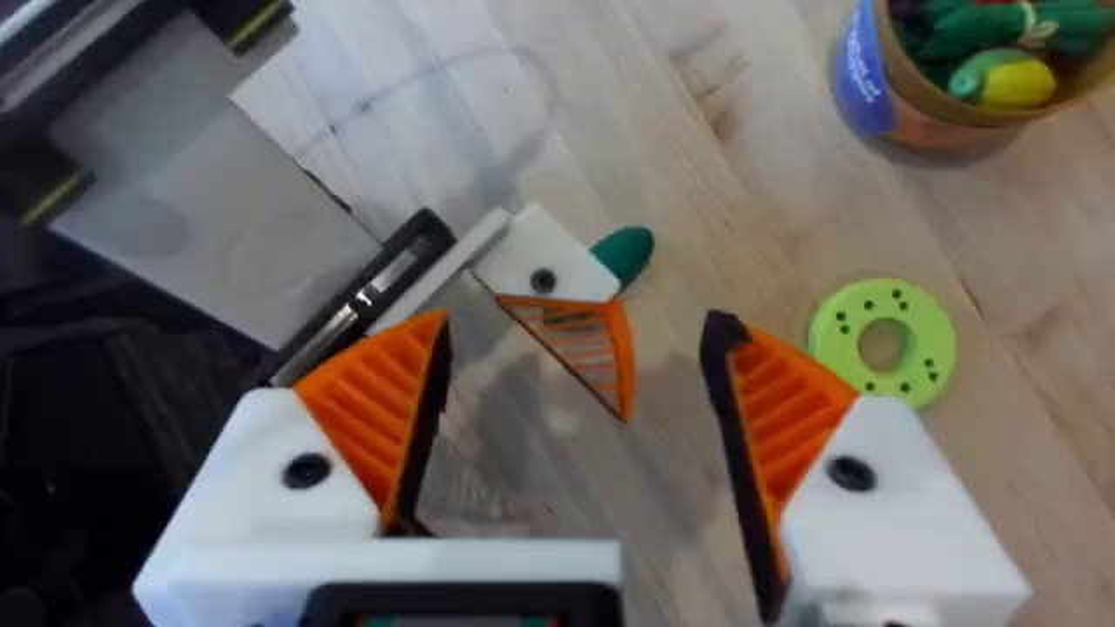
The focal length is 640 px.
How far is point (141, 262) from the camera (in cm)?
17.7
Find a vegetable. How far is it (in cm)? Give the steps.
Position in the image: (626, 253)
Edge pixels: (612, 232), (643, 268)
Apparent size = √((643 - 612)² + (268 - 232)²) = 48 px
True size ≈ 3.0 cm
Distance = focal length × true size / apparent size = 640 × 3.0 / 48 = 40.0 cm
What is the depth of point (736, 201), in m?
0.432
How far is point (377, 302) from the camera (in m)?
0.240
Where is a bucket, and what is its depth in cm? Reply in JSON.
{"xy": [950, 70], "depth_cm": 35.6}
